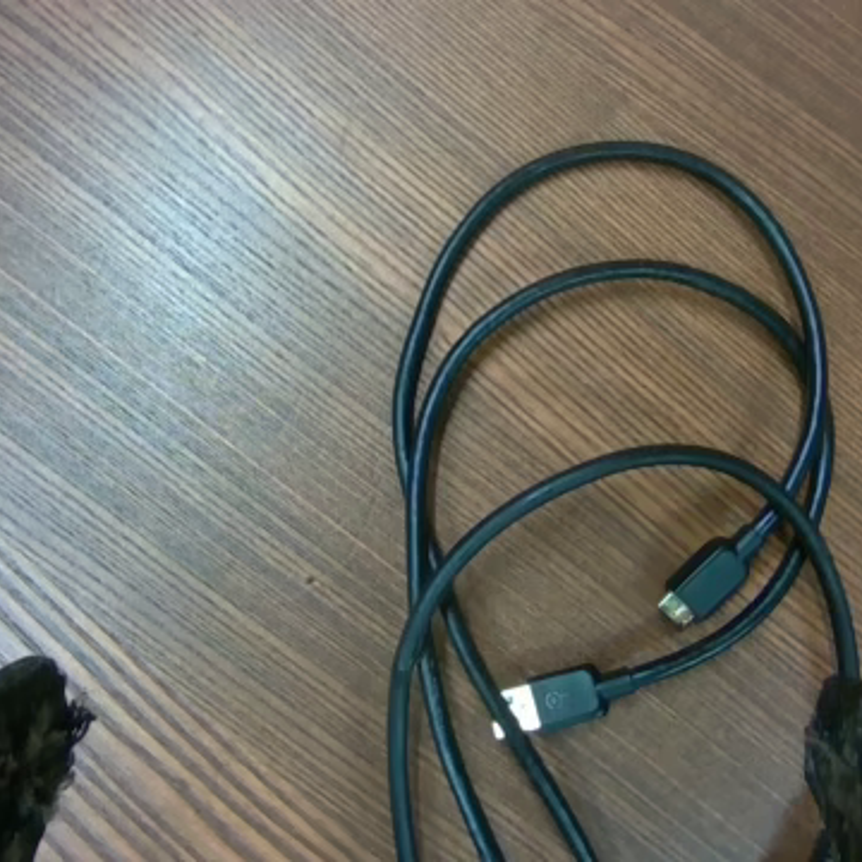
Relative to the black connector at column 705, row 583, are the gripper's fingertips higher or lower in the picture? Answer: lower
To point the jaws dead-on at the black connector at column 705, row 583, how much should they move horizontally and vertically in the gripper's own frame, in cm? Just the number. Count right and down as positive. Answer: [7.3, 6.2]
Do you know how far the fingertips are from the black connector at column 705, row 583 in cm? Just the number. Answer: 14.3
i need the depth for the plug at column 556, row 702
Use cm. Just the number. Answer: 21.2
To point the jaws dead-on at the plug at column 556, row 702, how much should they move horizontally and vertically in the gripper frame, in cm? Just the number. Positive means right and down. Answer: [3.0, 8.7]
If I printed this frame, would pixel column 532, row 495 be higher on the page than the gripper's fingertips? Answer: yes
